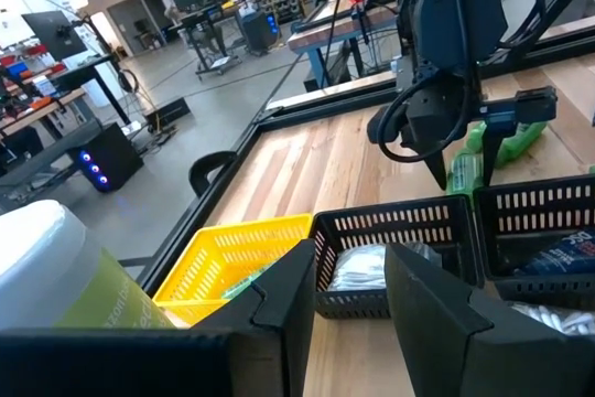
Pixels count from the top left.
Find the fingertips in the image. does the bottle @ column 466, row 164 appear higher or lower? Higher.
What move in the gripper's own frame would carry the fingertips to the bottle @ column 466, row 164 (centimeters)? 15.7 cm to the right, 4.5 cm down, 30.5 cm forward.
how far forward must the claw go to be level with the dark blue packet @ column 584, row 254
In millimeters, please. 155 mm.
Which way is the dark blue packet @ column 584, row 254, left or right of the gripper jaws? Right.
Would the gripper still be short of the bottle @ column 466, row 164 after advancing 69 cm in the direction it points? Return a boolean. False
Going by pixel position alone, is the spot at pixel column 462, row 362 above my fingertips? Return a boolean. False.
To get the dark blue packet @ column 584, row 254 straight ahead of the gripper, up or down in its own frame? Down.
